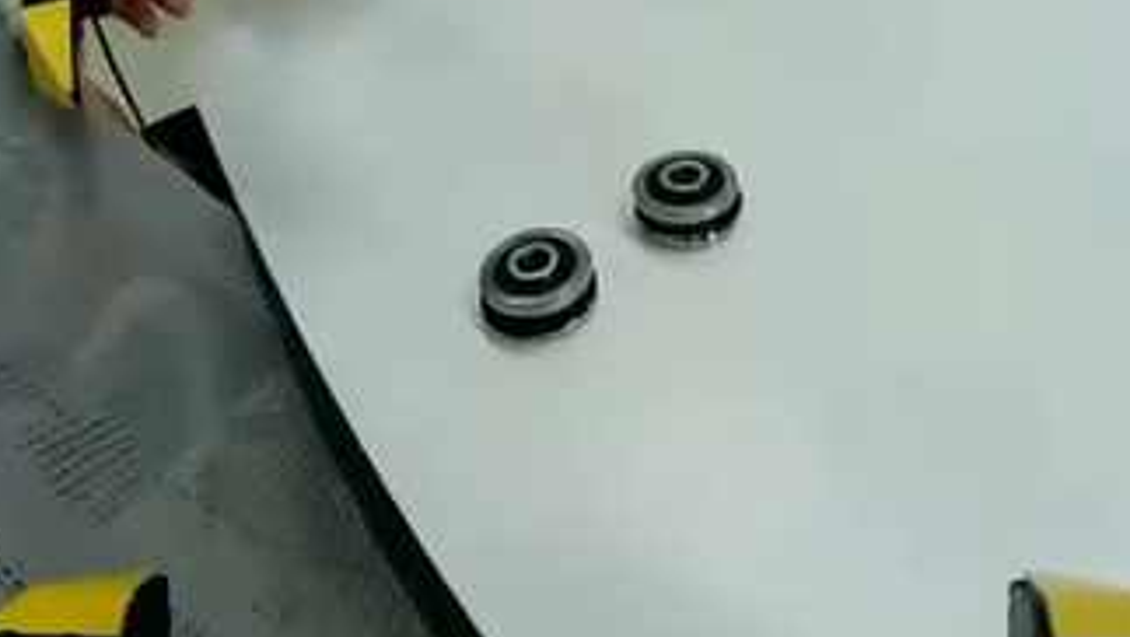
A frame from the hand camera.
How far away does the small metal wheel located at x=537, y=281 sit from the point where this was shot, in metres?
The camera is 0.264 m from the small metal wheel located at x=537, y=281.

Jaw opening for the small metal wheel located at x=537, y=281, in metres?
I'd put it at 0.042 m.

